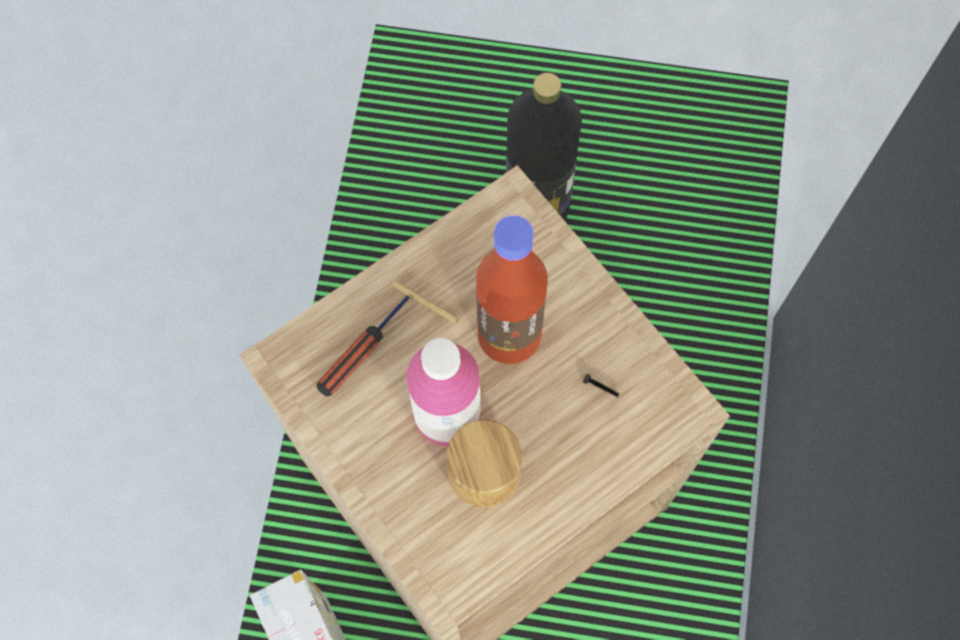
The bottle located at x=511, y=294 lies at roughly 1.00 m from the camera.
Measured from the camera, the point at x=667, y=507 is 1.52 m away.
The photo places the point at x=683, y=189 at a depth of 1.68 m.
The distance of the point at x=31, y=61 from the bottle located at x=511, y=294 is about 2.18 m.
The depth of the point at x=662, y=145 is 1.70 m.
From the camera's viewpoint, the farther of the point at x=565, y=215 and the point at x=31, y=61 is the point at x=31, y=61.
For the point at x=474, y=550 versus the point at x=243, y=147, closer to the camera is the point at x=474, y=550.
